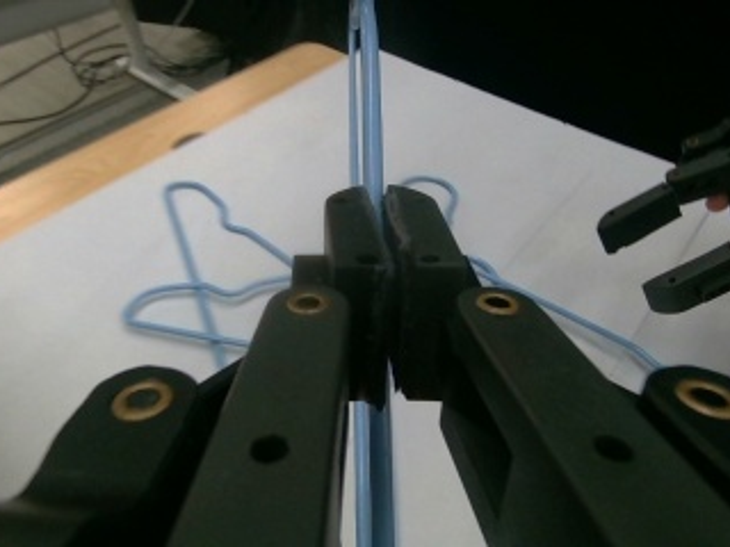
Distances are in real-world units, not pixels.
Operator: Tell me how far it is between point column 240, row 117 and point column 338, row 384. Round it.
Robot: Around 0.47 m.
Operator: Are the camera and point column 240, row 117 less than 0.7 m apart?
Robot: yes
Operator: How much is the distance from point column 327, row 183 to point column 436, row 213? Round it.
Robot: Looks like 0.32 m.
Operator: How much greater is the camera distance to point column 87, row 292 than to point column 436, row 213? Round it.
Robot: 0.22 m farther.
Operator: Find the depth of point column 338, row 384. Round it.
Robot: 0.06 m or so.
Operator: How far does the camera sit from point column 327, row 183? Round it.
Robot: I'd estimate 0.42 m.
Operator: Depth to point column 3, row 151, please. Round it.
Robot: Estimated at 1.49 m.
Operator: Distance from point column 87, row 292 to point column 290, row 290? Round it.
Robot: I get 0.30 m.
